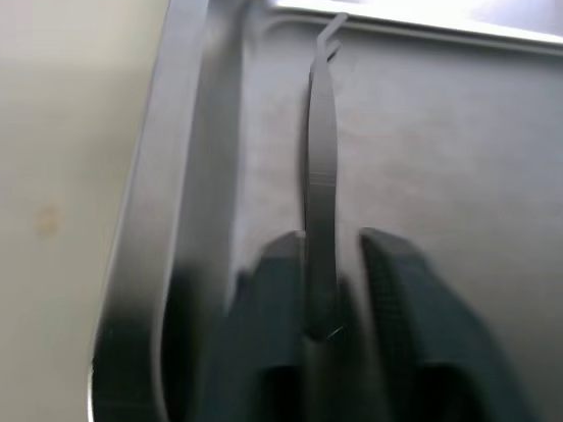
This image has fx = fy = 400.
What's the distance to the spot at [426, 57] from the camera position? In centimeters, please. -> 16.2 centimeters
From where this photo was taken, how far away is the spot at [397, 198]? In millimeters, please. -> 125 millimeters
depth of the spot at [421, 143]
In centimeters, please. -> 13.9 centimeters
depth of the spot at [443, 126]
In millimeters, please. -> 144 millimeters
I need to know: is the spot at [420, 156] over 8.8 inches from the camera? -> no
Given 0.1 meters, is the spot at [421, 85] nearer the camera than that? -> no
